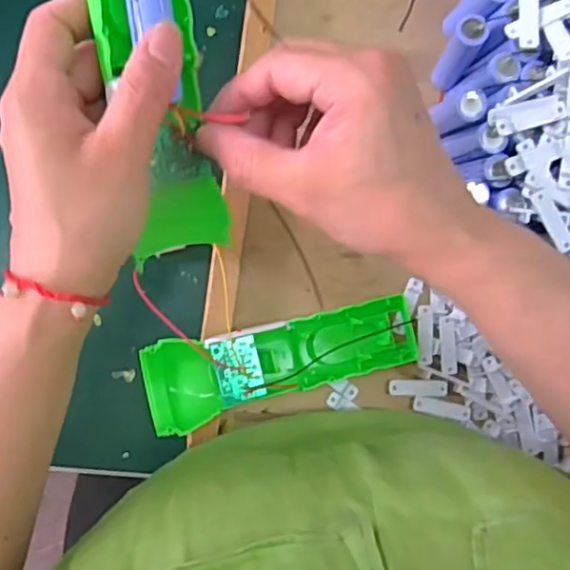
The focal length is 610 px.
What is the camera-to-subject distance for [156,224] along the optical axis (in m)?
0.282

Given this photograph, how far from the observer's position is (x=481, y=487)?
264 millimetres

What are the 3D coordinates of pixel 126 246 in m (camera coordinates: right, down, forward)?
(-0.066, -0.016, 0.250)

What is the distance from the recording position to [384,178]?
232 millimetres

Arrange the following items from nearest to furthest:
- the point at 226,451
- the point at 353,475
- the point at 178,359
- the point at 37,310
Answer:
the point at 37,310
the point at 353,475
the point at 226,451
the point at 178,359

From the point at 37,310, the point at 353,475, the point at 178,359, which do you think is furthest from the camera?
the point at 178,359

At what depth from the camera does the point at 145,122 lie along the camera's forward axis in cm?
23.7

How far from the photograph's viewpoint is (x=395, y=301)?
38.0cm

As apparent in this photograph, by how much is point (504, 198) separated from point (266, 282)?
0.148 metres

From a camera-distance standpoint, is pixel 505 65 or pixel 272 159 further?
pixel 505 65

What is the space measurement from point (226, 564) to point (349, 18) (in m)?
0.332

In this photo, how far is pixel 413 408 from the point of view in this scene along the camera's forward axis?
392 mm

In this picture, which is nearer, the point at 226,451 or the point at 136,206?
the point at 136,206

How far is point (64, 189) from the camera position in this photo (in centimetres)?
22.9

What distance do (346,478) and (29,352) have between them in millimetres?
148

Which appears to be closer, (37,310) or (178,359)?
(37,310)

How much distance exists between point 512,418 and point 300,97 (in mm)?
264

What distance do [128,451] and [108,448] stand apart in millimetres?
13

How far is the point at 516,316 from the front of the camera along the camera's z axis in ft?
0.837

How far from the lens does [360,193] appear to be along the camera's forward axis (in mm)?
236

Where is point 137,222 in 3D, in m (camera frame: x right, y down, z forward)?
(-0.062, -0.026, 0.250)

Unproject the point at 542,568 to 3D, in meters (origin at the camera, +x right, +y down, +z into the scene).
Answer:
(0.089, 0.098, 0.218)

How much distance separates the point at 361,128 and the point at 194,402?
20.2 cm
